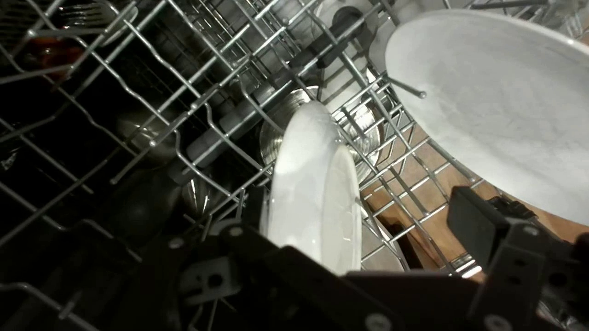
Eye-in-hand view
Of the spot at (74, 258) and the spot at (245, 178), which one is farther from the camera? the spot at (245, 178)
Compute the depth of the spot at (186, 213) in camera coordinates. roughly 0.335 m
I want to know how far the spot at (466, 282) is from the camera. roughly 0.093 m
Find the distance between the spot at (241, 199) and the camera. roughly 0.330 m
